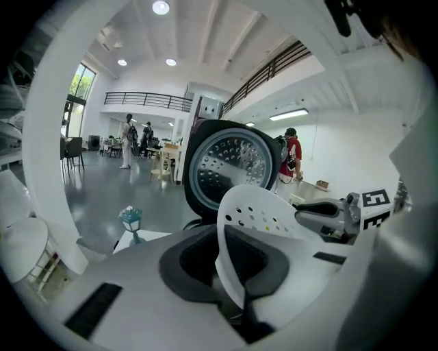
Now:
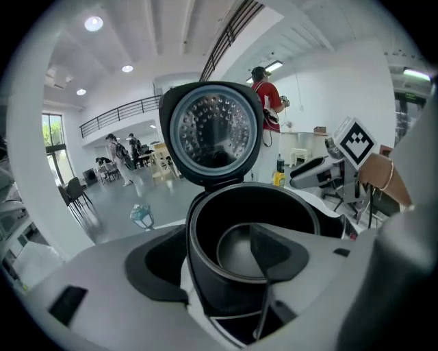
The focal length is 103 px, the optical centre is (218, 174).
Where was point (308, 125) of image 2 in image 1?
[312, 176]
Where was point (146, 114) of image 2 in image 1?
[169, 110]
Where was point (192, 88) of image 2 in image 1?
[228, 126]
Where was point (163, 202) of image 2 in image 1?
[151, 200]
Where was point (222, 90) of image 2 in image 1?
[252, 137]
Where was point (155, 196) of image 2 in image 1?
[146, 191]
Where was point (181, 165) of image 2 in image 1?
[189, 191]
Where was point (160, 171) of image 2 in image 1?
[160, 170]
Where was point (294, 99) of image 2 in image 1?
[307, 148]
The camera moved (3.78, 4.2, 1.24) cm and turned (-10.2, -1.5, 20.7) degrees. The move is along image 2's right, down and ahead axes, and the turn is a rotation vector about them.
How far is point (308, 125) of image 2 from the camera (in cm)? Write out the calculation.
In image 1: (312, 176)
Lens distortion: too large to triangulate
Estimated depth ≈ 172.7 cm
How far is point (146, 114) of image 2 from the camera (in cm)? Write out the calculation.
In image 1: (169, 110)
Lens distortion: too large to triangulate
Estimated depth ≈ 406.8 cm
